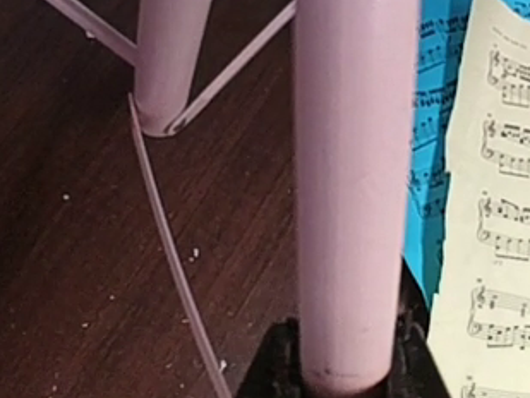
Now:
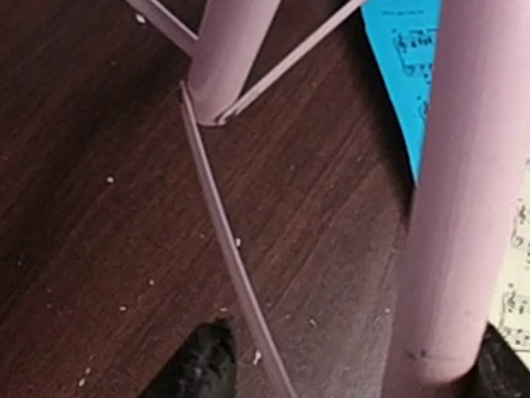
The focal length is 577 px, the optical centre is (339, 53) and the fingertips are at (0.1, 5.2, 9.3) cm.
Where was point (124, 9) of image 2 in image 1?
[70, 26]
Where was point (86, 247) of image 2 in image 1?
[46, 266]
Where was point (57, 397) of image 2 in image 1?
out of view
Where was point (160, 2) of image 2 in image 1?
[102, 17]
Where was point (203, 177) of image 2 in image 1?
[150, 191]
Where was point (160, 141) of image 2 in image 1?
[114, 155]
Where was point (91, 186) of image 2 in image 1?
[48, 204]
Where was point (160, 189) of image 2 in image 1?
[116, 203]
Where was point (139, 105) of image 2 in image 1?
[93, 120]
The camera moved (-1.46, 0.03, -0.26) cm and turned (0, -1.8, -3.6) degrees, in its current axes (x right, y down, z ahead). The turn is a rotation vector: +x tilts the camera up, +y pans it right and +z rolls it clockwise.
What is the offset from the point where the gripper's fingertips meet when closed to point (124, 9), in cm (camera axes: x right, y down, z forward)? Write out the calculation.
In image 1: (70, 26)
Lens distortion: too large to triangulate
Estimated depth ≈ 26.1 cm
Right of the camera ≈ -10.2 cm
Down from the camera ≈ -2.1 cm
Offset = (right, down, depth) - fingertips = (-10.2, -2.1, 26.1) - (0.1, 5.2, 9.3) = (-10.3, -7.3, 16.8) cm
Between the fingers? no
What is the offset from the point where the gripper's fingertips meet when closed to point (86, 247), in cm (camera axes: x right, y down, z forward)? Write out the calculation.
In image 1: (46, 266)
Lens distortion: too large to triangulate
Estimated depth ≈ 20.3 cm
Right of the camera ≈ -9.9 cm
Down from the camera ≈ 7.6 cm
Offset = (right, down, depth) - fingertips = (-9.9, 7.6, 20.3) - (0.1, 5.2, 9.3) = (-10.0, 2.4, 11.0) cm
Between the fingers? no
